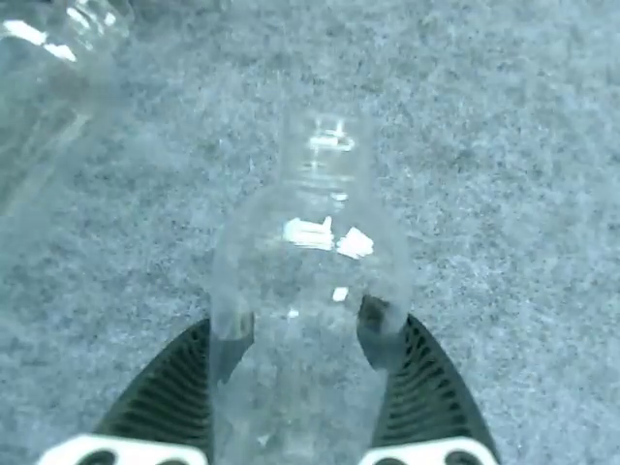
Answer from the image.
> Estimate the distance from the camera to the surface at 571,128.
6.4in
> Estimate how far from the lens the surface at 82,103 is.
5.6in
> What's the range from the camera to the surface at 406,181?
5.9in
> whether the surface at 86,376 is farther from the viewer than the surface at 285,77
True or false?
false
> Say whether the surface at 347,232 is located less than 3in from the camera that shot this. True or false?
false
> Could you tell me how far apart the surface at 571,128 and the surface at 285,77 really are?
4.2in
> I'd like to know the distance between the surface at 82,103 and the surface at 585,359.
7.4in
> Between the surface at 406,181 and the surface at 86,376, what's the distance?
4.6in
